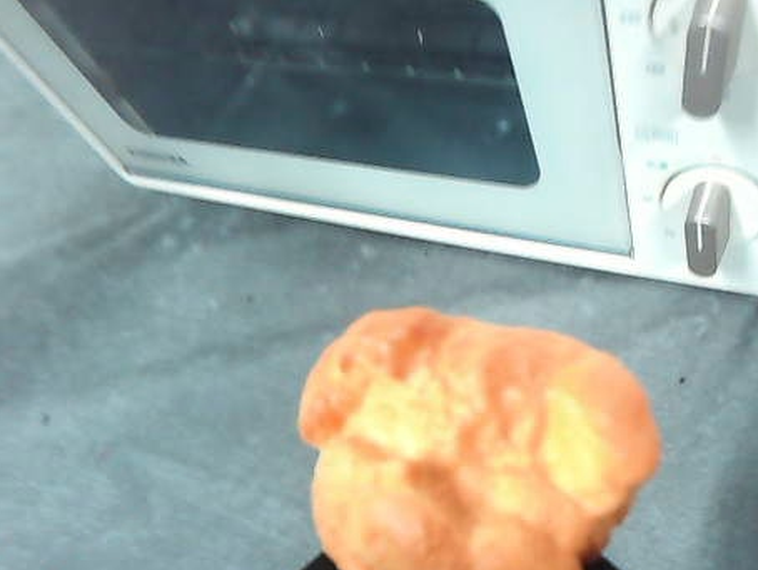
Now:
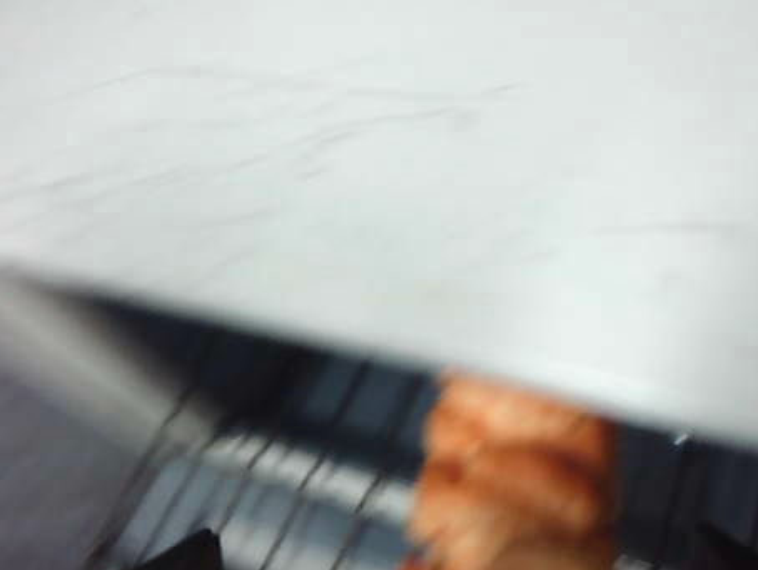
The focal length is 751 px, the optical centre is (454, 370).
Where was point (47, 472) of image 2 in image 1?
[43, 213]
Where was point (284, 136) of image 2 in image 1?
out of view
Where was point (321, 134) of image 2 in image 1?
out of view
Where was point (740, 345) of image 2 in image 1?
out of view
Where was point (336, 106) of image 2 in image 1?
out of view
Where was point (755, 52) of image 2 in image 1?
out of view
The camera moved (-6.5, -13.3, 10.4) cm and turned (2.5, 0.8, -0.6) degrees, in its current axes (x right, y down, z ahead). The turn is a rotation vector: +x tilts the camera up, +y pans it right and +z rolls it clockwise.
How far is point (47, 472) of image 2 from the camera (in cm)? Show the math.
In image 1: (43, 213)
Lens distortion: small
Corrected for the turn = (43, 213) rotated by (-2.5, -0.8, 0.6) degrees = (34, 242)
Disparity in y = 242 - 472 = -230 px
Pixels from centre = 242 - 370 = -128 px
Depth = (focal length * move down - pixels from centre * move ahead) / disparity = (751 * (-13.3) - (-128) * 10.4) / (-230) = (-9988.3 - (-1331.2)) / (-230) = -8657.1 / (-230) = 37.6 cm
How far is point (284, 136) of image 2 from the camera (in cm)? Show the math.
In image 1: out of view, so can't triangulate
Depth by eye: about 14.7 cm
